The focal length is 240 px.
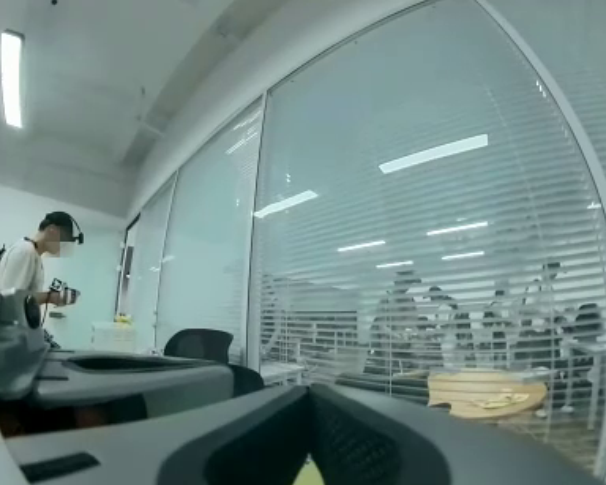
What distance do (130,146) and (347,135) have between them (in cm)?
344.3

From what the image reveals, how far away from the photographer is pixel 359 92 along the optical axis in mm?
806

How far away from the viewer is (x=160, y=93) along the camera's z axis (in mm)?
2182

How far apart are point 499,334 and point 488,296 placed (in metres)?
0.08

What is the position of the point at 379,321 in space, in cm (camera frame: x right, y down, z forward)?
(19.7, 20.1, 57.3)

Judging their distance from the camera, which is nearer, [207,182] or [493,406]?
[493,406]

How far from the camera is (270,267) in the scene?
870mm

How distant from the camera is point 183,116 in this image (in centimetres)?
222.6

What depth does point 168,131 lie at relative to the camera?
8.312 ft

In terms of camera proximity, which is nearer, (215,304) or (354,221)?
(354,221)

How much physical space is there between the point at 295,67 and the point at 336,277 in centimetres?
109.0

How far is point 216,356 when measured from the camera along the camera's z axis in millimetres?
750

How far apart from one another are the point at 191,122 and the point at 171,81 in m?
0.75

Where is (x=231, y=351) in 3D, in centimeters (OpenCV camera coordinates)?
(-29.6, 43.9, 88.7)

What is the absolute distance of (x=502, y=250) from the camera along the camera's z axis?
0.42 metres

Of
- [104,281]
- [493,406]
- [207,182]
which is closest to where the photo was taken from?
[493,406]

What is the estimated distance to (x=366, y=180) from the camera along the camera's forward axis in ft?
2.29
